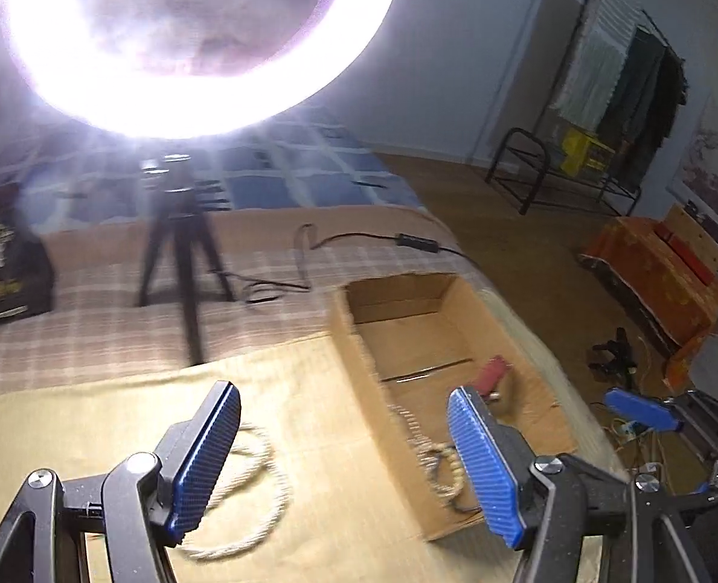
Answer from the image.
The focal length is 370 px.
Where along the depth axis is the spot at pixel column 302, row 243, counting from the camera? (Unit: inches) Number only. 20.4
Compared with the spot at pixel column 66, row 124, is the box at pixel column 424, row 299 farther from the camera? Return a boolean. False
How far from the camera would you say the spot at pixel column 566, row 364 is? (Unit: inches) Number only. 39.2
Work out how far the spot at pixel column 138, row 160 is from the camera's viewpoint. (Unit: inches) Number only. 24.5
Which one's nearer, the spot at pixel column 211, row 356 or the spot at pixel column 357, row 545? spot at pixel column 357, row 545
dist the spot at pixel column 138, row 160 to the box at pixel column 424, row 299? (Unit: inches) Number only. 24.1
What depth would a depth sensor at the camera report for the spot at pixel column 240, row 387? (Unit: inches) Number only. 12.9
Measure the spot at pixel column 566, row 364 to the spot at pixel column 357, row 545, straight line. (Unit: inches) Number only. 38.7
